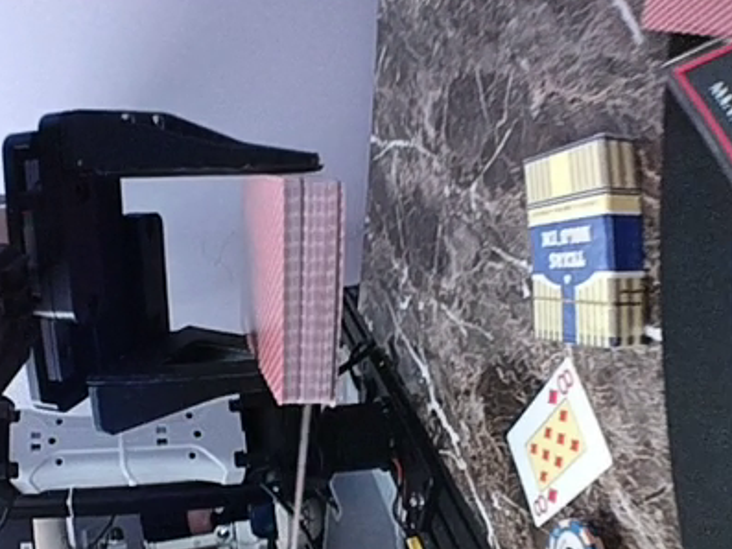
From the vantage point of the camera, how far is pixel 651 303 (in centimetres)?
25.6

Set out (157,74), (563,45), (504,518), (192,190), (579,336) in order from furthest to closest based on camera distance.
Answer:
(192,190) > (157,74) > (504,518) > (563,45) > (579,336)

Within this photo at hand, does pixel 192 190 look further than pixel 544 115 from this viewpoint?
Yes

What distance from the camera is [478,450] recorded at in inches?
16.45

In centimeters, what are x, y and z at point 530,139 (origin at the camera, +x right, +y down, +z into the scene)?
(9.3, -7.6, 34.4)

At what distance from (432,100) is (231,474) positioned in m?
0.34

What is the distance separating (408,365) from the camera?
21.59 inches

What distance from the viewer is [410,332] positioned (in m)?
0.54

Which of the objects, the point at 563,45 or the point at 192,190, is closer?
the point at 563,45

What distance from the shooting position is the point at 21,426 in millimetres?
440

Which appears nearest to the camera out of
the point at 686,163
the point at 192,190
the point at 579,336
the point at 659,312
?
the point at 686,163

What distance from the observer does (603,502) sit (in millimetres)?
282

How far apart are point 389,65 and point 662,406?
399 millimetres

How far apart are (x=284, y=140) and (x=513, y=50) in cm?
33.2

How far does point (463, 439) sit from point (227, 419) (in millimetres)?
190

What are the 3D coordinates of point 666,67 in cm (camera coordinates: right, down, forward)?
(11.9, -8.2, 22.3)

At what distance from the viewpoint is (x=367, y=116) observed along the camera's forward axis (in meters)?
0.65

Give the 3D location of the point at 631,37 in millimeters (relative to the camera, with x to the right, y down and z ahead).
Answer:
(119, -105, 253)

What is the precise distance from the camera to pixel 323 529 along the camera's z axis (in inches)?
34.29

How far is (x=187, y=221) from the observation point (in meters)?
0.65

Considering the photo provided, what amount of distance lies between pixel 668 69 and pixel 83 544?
1.02 metres

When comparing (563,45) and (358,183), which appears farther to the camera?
(358,183)

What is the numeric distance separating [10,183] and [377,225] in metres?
0.44
